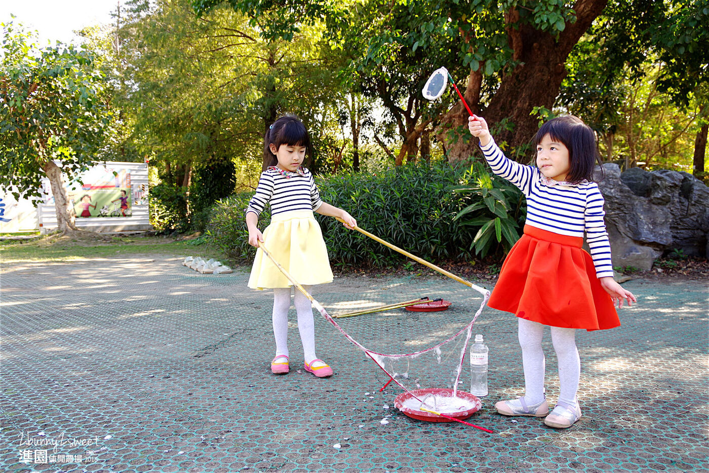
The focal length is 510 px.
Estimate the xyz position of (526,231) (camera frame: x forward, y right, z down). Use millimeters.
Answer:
(2453, 823, -22)

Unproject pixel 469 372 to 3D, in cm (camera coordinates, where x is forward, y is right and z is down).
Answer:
(322, 72, 85)

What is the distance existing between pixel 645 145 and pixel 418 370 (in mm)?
23161

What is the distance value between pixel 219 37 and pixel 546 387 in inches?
462

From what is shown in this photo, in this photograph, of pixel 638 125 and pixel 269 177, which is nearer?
pixel 269 177

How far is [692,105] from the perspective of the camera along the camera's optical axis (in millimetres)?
13383

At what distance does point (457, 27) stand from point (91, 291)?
5.45 meters

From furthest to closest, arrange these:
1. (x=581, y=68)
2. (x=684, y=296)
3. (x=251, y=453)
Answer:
(x=581, y=68) > (x=684, y=296) > (x=251, y=453)

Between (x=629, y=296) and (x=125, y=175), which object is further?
(x=125, y=175)

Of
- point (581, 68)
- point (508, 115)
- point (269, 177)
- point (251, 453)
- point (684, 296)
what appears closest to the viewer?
point (251, 453)

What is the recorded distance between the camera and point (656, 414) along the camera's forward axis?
2383mm

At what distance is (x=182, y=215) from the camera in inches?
634

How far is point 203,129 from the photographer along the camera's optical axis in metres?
13.2

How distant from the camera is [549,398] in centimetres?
261

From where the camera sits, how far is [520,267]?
239 centimetres

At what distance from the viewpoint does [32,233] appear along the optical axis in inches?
650

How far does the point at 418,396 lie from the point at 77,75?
9.60 m

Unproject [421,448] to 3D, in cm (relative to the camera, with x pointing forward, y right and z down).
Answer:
(207, 27, 86)

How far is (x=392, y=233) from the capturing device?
707cm

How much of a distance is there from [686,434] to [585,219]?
3.26 feet

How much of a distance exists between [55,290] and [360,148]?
11.3 metres

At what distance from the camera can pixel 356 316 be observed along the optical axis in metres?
4.56

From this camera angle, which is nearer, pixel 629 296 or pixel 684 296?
pixel 629 296
